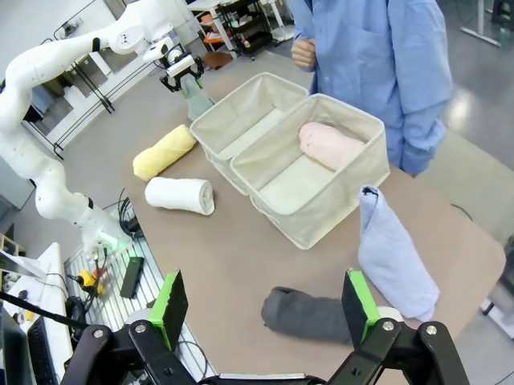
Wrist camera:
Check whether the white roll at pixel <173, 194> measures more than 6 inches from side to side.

no

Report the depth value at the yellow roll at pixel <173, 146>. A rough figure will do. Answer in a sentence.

It's about 35 inches away.

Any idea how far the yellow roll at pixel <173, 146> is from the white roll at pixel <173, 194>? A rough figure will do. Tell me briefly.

~9 inches

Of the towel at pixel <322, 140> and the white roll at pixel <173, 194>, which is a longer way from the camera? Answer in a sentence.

It's the white roll.

